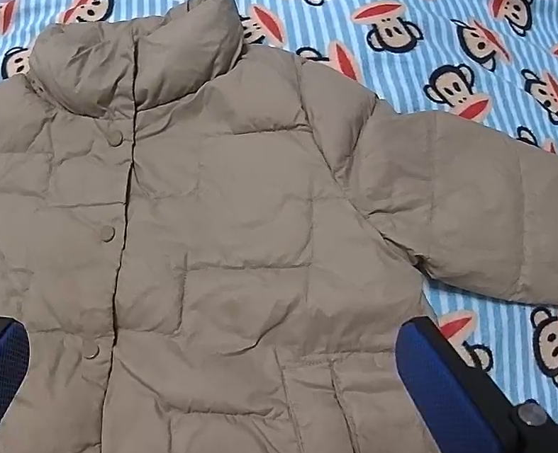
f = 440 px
> Tell me the distance from the camera to the point at x=108, y=450. Reply in plain English.
27.6 cm or so.
> What's the z-distance of the point at x=198, y=286 from the camera? Reply in plain English.
It's about 33.4 cm away.
> I need the actual distance from the point at x=108, y=450 to the point at x=504, y=177, not the on-screen one. Reply in plain English.
40.8 cm or so.
